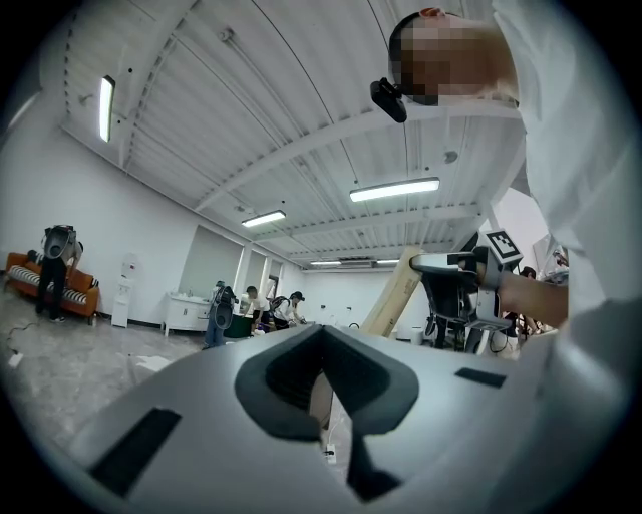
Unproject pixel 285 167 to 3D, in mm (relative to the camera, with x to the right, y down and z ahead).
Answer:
(-514, -1256, 1965)

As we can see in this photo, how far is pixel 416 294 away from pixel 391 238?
240.2 centimetres

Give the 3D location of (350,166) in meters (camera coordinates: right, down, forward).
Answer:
(0.398, -1.203, 1.867)

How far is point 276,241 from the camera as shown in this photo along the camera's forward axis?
4.608m

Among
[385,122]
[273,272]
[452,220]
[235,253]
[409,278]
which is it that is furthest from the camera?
[273,272]

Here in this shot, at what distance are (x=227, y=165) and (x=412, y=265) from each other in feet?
8.819

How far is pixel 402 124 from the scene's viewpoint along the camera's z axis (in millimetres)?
1205

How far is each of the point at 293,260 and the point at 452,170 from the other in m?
5.003

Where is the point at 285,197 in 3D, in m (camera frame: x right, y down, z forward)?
(-0.656, -1.051, 2.631)

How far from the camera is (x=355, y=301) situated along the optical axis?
493.9 cm

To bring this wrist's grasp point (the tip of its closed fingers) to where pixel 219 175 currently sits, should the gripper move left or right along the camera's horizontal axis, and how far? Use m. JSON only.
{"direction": "left", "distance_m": 1.714}

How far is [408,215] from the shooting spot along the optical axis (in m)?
2.587

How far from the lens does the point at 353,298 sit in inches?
196.49

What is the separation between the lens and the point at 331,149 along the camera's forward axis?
1.643m

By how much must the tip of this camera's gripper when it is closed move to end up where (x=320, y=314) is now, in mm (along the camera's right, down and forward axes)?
(-36, 2126, 5149)

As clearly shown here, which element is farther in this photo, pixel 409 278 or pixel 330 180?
pixel 330 180

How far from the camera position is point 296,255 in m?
5.251

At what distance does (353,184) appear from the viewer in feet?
7.178

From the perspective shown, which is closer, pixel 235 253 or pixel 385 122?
pixel 385 122

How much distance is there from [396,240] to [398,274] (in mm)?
4101

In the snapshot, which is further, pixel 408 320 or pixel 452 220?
pixel 408 320

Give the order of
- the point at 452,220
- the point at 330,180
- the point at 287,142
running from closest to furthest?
the point at 287,142 < the point at 330,180 < the point at 452,220

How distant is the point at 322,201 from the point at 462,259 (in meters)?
2.635

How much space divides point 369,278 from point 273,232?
3395 millimetres

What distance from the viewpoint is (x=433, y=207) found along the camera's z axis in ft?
7.513

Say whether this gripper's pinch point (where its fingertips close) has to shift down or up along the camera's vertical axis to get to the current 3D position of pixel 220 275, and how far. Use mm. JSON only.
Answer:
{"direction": "down", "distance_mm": 506}

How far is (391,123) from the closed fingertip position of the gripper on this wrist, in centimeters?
170.8
